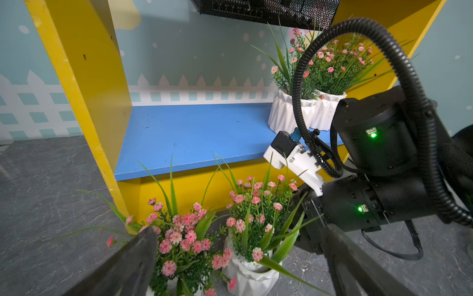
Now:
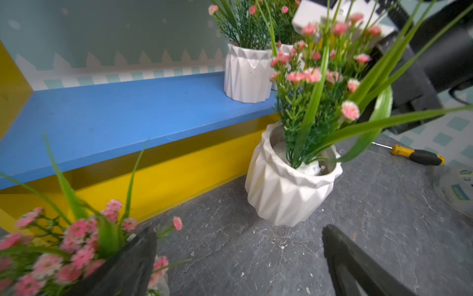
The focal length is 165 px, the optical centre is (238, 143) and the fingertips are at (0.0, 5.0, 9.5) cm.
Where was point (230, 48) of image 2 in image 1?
[280, 93]
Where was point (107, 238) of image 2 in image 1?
[202, 228]
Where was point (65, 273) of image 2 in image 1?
[184, 244]
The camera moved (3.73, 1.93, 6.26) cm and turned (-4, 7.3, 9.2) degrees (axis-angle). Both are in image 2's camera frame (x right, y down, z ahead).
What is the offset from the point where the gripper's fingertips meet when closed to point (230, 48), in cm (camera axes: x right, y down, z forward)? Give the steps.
Match in image 1: (280, 93)
Lens distortion: small, but non-square pixels can throw off triangulation
Depth ~ 26.4 cm
Right of the camera ~ -1.3 cm
Down from the camera ~ -14.2 cm
From the fingertips = (right, down, depth) - fingertips = (-1.3, -14.2, 26.4) - (0.0, 5.0, 9.5) = (-1.3, -19.2, 16.9) cm
Would the fingertips close on that exact spot? no
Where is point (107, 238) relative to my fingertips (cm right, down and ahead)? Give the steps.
Match in image 1: (202, 228)
Lens distortion: small
Without the rotation = (202, 228) rotated by (4, -7.3, -9.2) degrees = (194, 223)
Parallax in x = 194 - 107 = 87 px
Pixels from centre = 194 - 238 = -44 px
Depth = (focal length * move right - pixels from centre * move ahead) / parallax = (165 * 3.73 - (-44) * 6.26) / 87 = (615.45 - (-275.44)) / 87 = 890.89 / 87 = 10.2 cm
Right of the camera ~ -8.1 cm
Down from the camera ~ 5.5 cm
From the fingertips = (right, down, depth) - fingertips = (-8.1, 5.5, 10.2) - (0.0, 5.0, 9.5) = (-8.1, 0.5, 0.7) cm
Would the fingertips close on that exact spot? no
